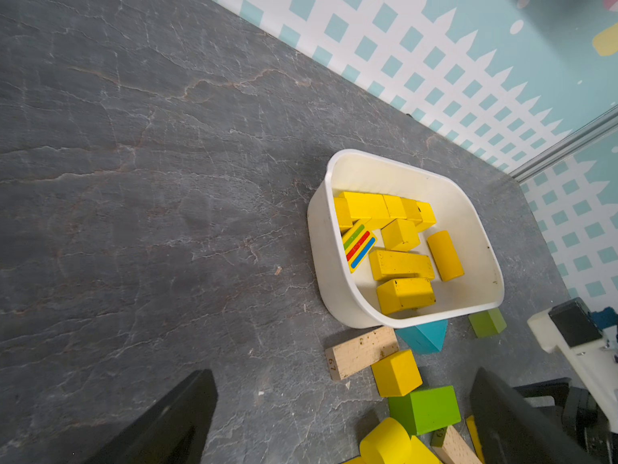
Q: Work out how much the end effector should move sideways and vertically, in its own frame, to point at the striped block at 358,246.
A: 1.8 cm to the right / 4.2 cm down.
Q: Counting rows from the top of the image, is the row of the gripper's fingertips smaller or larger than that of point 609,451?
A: Smaller.
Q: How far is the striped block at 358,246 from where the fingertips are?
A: 17.6 cm.
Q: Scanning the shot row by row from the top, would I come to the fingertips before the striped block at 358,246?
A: No.
